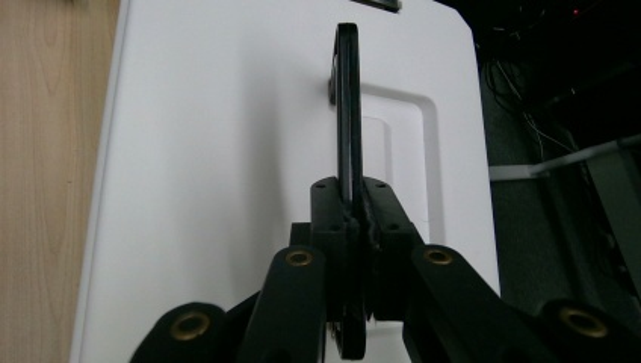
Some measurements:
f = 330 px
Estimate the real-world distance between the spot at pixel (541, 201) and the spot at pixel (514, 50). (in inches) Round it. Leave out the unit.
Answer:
30
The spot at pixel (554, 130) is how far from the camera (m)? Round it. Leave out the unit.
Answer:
1.66
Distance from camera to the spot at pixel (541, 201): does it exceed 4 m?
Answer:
nope
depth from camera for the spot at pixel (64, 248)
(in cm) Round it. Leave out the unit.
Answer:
27
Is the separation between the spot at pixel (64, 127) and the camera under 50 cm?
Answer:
yep
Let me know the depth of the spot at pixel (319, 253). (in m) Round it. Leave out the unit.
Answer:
0.07
